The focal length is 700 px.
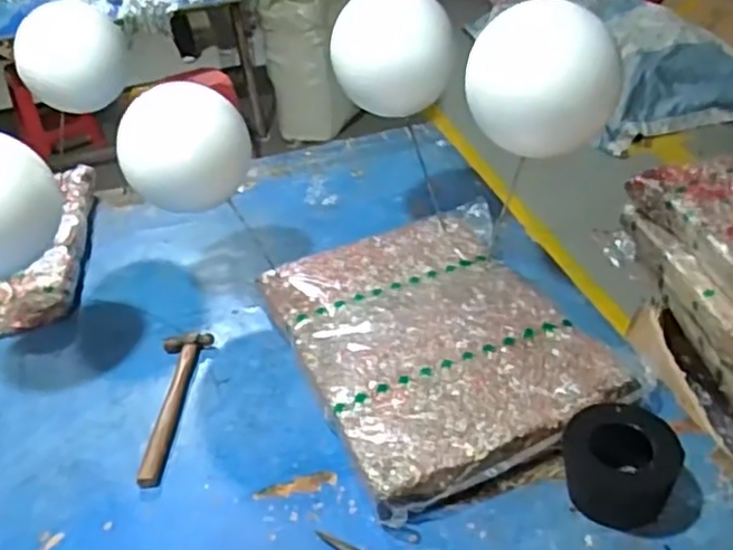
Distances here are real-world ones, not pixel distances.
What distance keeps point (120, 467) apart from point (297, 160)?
931 mm

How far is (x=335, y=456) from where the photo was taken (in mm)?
875

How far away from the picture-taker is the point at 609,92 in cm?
90.0

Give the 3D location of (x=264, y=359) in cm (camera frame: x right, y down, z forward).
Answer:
(-15.5, 12.8, 106.9)

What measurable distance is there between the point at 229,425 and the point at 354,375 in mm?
188

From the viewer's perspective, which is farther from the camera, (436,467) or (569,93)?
(569,93)

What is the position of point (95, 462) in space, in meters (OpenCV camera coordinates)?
(-0.360, 0.248, 0.933)

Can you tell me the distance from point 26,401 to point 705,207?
3.443 feet

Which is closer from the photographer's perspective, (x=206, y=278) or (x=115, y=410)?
(x=115, y=410)

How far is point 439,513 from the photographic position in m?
0.786

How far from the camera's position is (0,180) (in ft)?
2.974

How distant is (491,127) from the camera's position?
0.949m

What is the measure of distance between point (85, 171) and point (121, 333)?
64.5 centimetres

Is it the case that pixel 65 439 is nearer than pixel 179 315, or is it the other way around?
pixel 65 439

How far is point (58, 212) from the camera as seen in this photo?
0.983 m

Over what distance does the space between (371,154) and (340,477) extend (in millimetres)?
940

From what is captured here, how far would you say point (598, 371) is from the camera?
2.849 ft

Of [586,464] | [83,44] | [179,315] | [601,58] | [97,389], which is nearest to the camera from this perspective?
[586,464]

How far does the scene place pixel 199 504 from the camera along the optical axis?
839mm

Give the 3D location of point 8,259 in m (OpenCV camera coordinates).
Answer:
(-0.499, -0.021, 0.979)

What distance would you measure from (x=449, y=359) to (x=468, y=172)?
2.327 ft

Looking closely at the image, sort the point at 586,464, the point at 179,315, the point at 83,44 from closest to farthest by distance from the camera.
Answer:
the point at 586,464
the point at 179,315
the point at 83,44

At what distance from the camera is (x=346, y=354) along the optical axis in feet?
3.126
